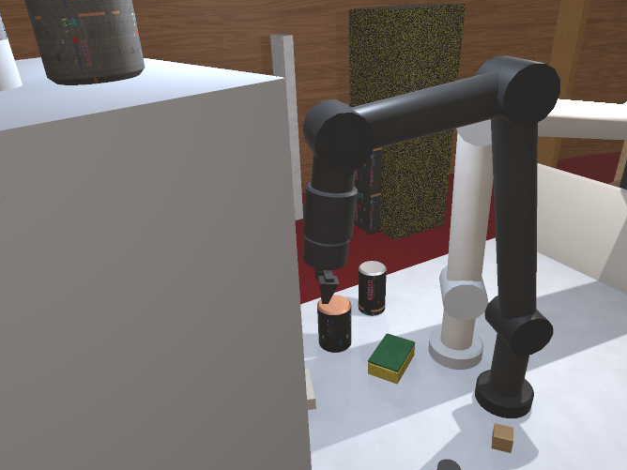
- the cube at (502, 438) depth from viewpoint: 802 millimeters
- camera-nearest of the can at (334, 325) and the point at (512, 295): The point at (512, 295)
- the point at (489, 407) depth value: 881 millimeters
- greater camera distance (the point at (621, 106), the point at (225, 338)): The point at (621, 106)
